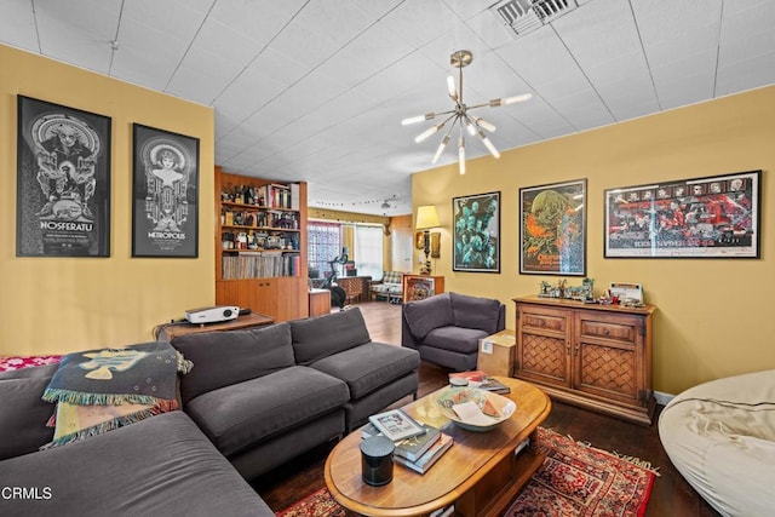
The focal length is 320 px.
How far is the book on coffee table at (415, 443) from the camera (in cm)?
142.2
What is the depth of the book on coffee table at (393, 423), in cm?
157.6
